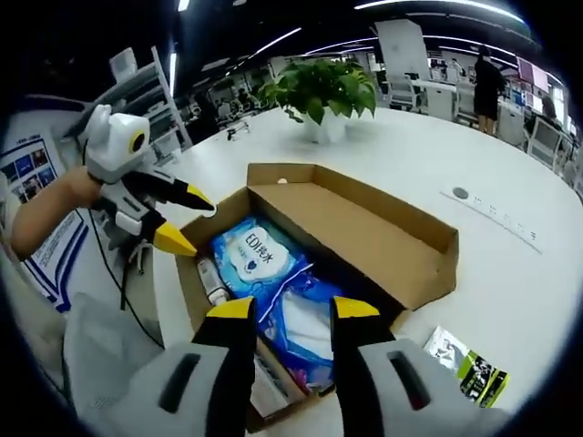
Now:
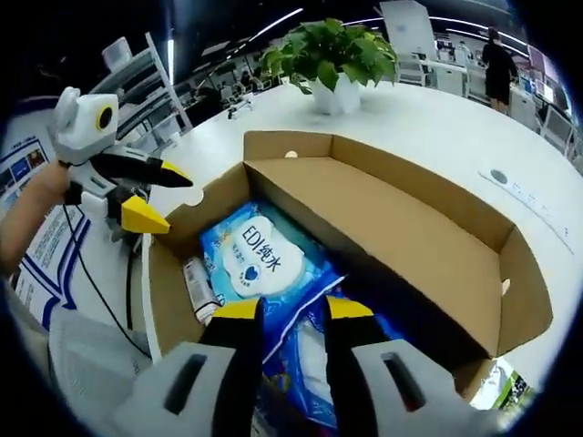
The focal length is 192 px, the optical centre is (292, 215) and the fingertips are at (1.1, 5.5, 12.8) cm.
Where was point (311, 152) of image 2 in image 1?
[297, 179]
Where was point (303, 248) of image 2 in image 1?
[288, 248]
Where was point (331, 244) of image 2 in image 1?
[305, 243]
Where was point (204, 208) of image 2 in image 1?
[215, 221]
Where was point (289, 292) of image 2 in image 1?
[278, 276]
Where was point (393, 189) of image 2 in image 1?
[357, 207]
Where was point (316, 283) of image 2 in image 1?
[295, 267]
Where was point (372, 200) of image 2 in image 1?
[336, 216]
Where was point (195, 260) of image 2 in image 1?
[207, 259]
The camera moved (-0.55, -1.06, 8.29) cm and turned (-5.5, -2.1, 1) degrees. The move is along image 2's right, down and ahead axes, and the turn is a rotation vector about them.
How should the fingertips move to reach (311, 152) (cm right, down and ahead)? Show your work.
Same point in image 1: (297, 179)
Lens distortion: small
With the camera's turn undone = (297, 179) rotated by (5.5, 2.1, -1) degrees = (303, 159)
Parallax in x = 303 - 311 = -8 px, too small to triangulate
Estimated depth ≈ 28.4 cm
Right of the camera ≈ 2.9 cm
Down from the camera ≈ -9.7 cm
Offset = (right, down, depth) - fingertips = (2.9, -9.7, 28.4) - (1.1, 5.5, 12.8) = (1.8, -15.2, 15.6) cm
Between the fingers? no
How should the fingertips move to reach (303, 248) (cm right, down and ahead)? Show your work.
Same point in image 1: (288, 248)
Lens distortion: small
With the camera's turn undone = (288, 248) rotated by (5.5, 2.1, -1) degrees = (295, 229)
Parallax in y = 229 - 248 = -19 px
Pixels from centre = 229 - 215 = 14 px
Depth = (focal length * move down - pixels from centre * move ahead) / parallax = (192 * (-1.06) - 14 * 8.29) / (-19) = (-203.52 - 116.06) / (-19) = -319.58 / (-19) = 16.8 cm
Right of the camera = (x - centre x) * depth / focal length = (303 - 292) * 16.8 / 192 = 1.0 cm
Down from the camera = (y - centre y) * depth / focal length = (248 - 215) * 16.8 / 192 = 2.9 cm
Offset = (right, down, depth) - fingertips = (1.0, 2.9, 16.8) - (1.1, 5.5, 12.8) = (-0.1, -2.6, 4.0) cm
Between the fingers? no
